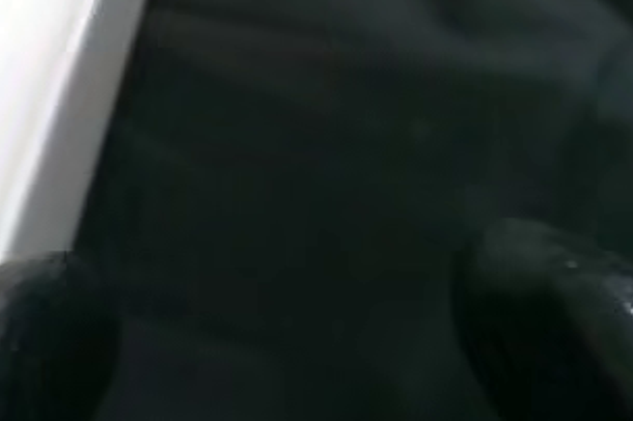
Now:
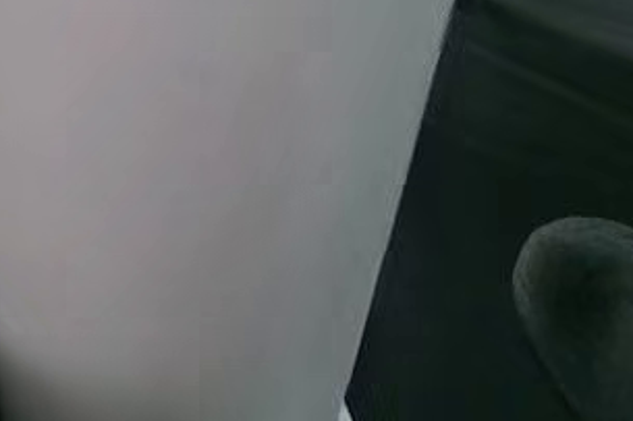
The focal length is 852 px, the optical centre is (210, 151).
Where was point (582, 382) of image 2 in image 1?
on the gripper
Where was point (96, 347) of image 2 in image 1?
out of view
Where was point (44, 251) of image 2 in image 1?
out of view
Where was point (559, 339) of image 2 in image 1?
on the gripper
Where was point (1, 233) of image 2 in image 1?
out of view
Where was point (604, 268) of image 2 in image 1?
on the gripper
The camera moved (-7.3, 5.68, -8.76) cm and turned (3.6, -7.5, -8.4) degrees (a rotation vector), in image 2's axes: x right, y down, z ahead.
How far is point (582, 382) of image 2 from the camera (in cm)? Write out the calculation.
Same point in image 1: it moves with the camera, so can't triangulate
Estimated depth ≈ 8.6 cm
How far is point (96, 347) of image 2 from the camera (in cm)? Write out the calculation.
Same point in image 1: out of view, so can't triangulate
Estimated depth ≈ 6.9 cm
